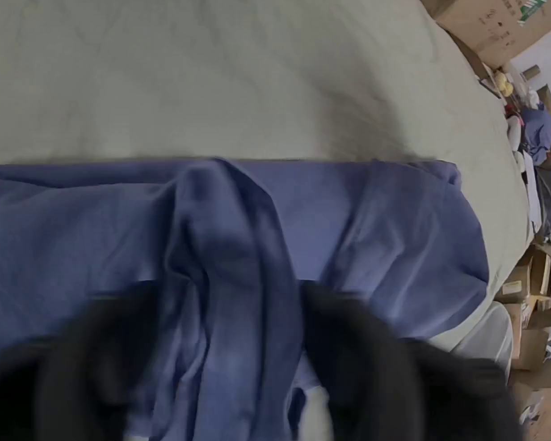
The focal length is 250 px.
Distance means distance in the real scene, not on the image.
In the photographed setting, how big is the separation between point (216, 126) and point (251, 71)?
0.061m

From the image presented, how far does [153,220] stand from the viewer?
12.6 cm

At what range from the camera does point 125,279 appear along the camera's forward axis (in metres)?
0.116

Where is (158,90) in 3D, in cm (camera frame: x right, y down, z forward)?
(-7.9, -8.7, 14.3)

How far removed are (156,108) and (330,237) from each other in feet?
0.488

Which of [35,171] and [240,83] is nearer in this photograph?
[35,171]

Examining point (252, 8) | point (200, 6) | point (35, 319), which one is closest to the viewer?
point (35, 319)

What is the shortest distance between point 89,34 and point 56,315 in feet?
0.667

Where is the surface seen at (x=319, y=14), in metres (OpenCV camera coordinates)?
(0.063, -0.229, 0.223)

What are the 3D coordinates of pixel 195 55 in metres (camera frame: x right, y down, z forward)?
(-0.058, -0.125, 0.156)

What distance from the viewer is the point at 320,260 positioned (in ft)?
0.566

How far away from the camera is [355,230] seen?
0.601 feet

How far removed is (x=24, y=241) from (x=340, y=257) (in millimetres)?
203

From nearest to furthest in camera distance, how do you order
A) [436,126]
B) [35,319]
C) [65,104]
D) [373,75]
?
[35,319]
[65,104]
[373,75]
[436,126]

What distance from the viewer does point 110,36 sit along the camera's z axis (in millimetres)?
128

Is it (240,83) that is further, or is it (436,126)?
(436,126)

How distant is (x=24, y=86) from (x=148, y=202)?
0.136 metres

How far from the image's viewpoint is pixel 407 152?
24.4cm

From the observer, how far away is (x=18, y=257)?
0.092m

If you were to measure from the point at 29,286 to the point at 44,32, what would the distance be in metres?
0.199

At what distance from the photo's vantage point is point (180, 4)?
0.154 meters

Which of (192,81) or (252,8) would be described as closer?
(192,81)

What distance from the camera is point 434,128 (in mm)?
280
